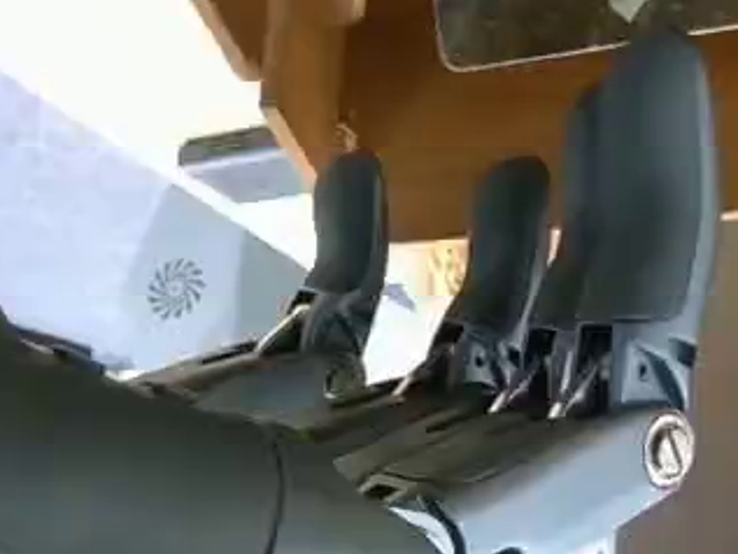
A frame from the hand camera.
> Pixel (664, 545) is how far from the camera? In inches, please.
about 10.4 in
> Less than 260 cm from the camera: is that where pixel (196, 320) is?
yep
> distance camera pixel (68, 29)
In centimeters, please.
about 39.6 cm
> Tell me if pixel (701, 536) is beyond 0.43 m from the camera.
nope
